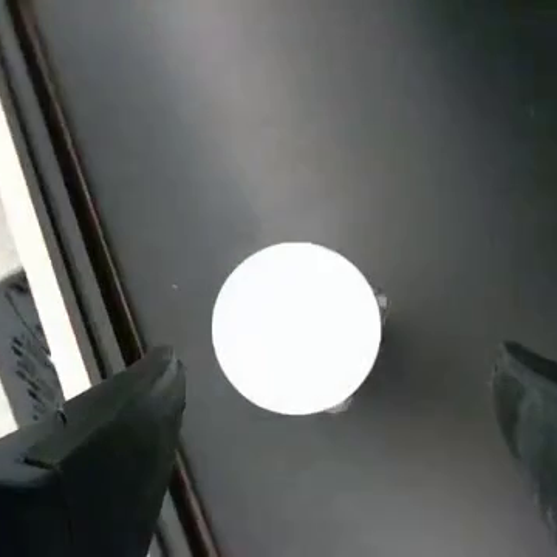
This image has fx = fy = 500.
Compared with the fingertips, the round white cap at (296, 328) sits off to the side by 0.9 centimetres to the left.
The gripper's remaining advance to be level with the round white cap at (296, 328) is 2.3 centimetres.
